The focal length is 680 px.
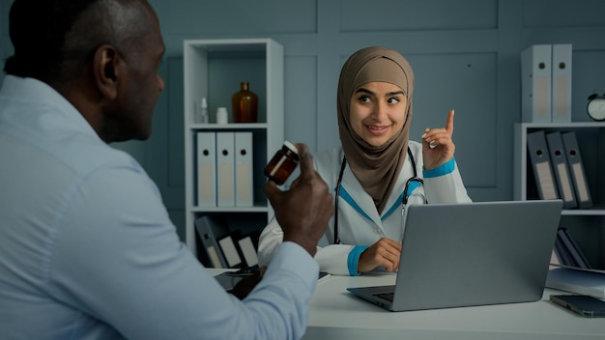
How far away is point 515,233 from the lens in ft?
4.56

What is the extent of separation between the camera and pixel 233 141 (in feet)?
11.3

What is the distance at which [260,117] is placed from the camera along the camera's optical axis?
377 cm

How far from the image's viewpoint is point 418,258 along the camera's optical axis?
134 centimetres

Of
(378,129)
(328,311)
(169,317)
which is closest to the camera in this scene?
(169,317)

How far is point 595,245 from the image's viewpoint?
362 cm

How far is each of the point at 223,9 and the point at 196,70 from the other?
1.44 ft

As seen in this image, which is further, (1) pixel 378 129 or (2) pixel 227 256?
(2) pixel 227 256

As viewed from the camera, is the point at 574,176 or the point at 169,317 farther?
the point at 574,176

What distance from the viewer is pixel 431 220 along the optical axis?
1315 millimetres

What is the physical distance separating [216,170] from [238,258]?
47 centimetres

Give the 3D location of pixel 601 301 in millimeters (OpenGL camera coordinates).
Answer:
(622, -274, -1417)

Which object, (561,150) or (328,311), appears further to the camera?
(561,150)

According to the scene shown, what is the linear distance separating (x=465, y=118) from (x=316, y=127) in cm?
81

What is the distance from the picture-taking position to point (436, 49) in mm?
3646

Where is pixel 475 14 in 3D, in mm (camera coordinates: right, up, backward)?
(924, 826, -3631)

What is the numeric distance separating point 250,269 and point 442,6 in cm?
233

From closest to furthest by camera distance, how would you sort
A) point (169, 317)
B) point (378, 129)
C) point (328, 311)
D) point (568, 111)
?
point (169, 317), point (328, 311), point (378, 129), point (568, 111)

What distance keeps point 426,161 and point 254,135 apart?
1753 millimetres

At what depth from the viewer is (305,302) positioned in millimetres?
995

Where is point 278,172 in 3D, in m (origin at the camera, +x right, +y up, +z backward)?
(-0.04, 0.00, -1.16)

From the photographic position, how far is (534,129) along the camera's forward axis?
3.51 meters

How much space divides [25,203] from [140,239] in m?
0.14
